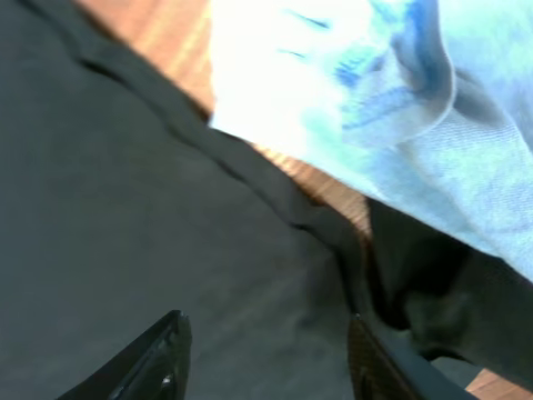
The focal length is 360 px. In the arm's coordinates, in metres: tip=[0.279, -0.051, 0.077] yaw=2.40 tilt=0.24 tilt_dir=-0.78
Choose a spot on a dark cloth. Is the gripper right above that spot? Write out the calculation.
Dark cloth: at (479, 317)
Going straight down, the gripper lands at: (311, 200)
Offset right in the picture ≈ 0.073 m
Offset up in the picture ≈ -0.032 m
Picture right, in the arm's axes = (cos(yaw), sin(yaw)) = (cos(2.40), sin(2.40)) = (-0.737, 0.675)
Picture up, in the arm's axes = (-sin(yaw), cos(yaw)) = (-0.675, -0.737)
Move = offset right × picture right + offset up × picture up = 0.073 × (-0.737, 0.675) + (-0.032) × (-0.675, -0.737) = (-0.032, 0.073) m
New position = tip + move = (0.279, -0.051) + (-0.032, 0.073) = (0.247, 0.022) m
Distance to move = √((-0.032)² + 0.073²) = 0.080 m
Lined up (within 0.02 m)? 0.080 ≥ 0.02, so no
